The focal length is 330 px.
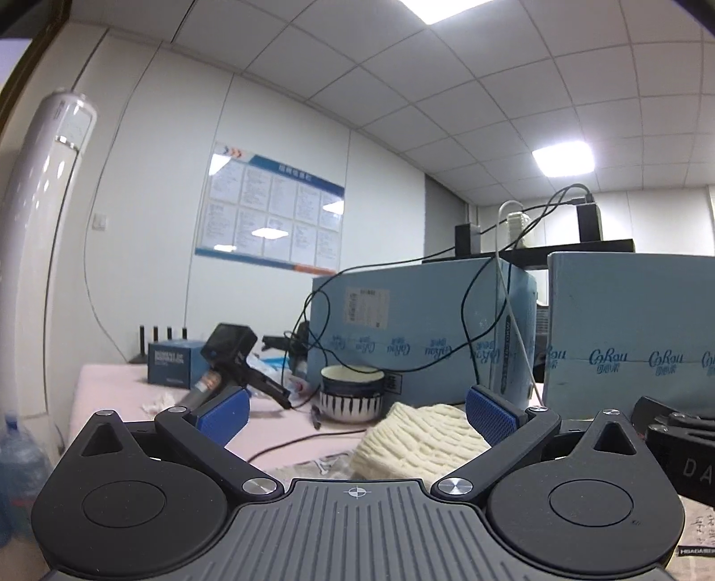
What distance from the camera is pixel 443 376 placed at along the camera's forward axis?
489 mm

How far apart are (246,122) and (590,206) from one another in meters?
2.356

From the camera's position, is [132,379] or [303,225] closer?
[132,379]

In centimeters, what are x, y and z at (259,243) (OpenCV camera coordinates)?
(-69.4, -41.8, 220.7)

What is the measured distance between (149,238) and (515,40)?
2.534m

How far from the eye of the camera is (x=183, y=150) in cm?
176.7

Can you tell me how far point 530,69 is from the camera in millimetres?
1603

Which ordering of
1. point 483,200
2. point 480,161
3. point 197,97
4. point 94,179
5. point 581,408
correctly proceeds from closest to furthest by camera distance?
point 581,408 → point 94,179 → point 197,97 → point 480,161 → point 483,200

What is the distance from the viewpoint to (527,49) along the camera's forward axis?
1.418m

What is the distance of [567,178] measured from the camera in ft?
9.878

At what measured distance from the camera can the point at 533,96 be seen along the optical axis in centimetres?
187.8

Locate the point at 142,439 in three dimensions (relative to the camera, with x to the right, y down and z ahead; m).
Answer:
(-0.065, 0.040, 0.077)

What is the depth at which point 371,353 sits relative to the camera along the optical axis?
61.8 cm

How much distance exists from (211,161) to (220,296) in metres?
0.915

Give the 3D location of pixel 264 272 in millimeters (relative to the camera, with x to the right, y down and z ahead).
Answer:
(-659, -220, 2232)

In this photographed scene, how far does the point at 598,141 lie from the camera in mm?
2154

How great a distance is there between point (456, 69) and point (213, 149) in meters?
1.754

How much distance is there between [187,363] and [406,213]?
3.022 m

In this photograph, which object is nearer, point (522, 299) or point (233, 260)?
point (522, 299)

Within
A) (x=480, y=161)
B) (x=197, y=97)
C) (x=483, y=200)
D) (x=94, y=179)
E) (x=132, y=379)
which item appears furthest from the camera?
(x=483, y=200)

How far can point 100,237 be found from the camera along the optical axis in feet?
4.733

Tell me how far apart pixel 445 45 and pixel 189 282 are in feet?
7.239

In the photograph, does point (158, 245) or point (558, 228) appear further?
point (558, 228)
